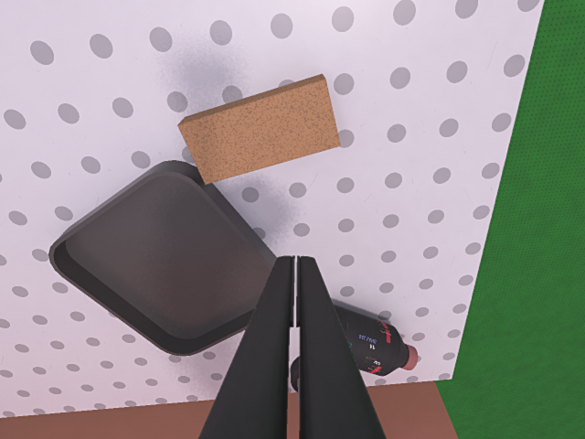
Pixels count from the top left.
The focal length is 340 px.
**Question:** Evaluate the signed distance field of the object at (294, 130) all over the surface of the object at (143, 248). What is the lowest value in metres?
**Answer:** ~0.005 m

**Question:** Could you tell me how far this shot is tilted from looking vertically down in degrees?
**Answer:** ~32 deg

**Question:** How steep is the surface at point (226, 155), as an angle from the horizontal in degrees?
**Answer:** ~0 deg

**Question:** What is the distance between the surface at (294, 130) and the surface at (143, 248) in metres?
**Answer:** ~0.210 m

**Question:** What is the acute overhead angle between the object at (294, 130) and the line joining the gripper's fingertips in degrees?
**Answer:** ~17 deg

